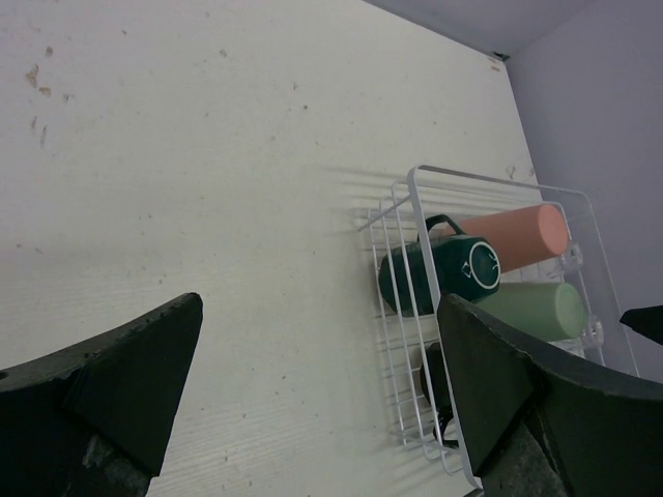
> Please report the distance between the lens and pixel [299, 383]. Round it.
0.40 metres
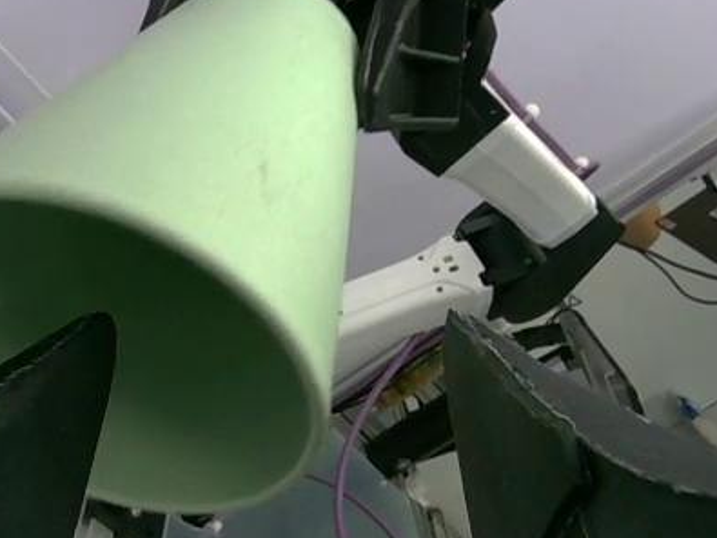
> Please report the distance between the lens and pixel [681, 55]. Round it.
0.82 metres
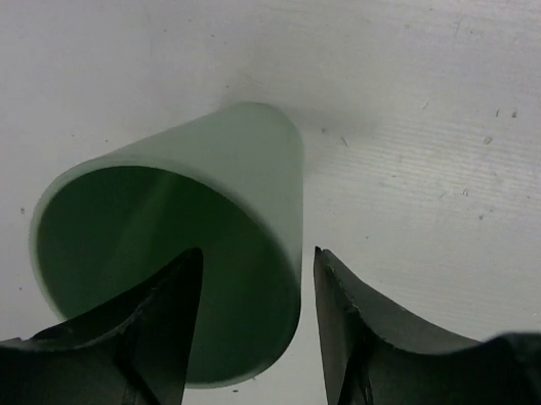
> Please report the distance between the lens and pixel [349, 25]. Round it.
0.19 metres
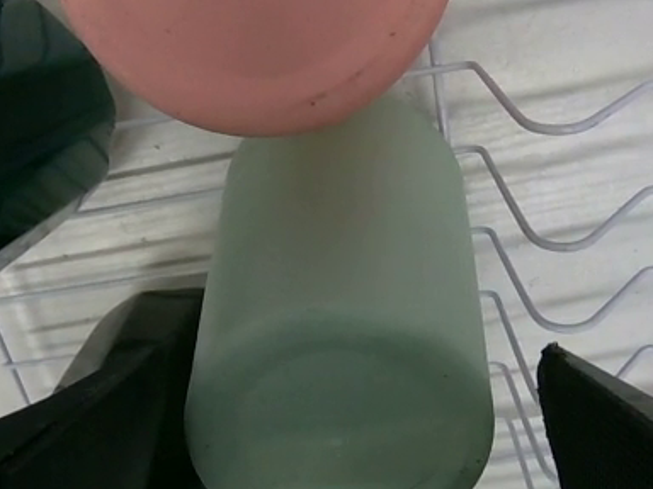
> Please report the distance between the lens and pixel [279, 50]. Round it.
0.10 metres
